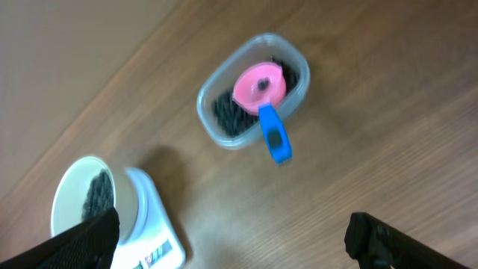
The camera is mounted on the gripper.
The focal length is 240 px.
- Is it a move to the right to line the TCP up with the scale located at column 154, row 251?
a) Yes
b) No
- b)
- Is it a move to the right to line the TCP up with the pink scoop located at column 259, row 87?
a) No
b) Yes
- b)
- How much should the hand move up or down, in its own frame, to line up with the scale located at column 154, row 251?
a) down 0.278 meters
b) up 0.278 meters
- a)
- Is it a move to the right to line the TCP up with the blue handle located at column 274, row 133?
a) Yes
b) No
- a)
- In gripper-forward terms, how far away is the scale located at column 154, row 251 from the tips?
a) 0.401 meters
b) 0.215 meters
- b)
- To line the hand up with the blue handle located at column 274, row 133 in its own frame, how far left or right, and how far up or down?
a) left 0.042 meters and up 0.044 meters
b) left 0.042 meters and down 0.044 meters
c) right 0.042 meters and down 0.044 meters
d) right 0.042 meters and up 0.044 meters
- c)
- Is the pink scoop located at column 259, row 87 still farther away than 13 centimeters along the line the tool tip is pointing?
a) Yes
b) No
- a)
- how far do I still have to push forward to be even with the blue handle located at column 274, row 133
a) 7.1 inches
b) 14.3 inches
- a)
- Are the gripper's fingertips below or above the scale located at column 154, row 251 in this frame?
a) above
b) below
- a)
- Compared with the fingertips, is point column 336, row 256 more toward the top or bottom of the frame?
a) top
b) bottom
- b)
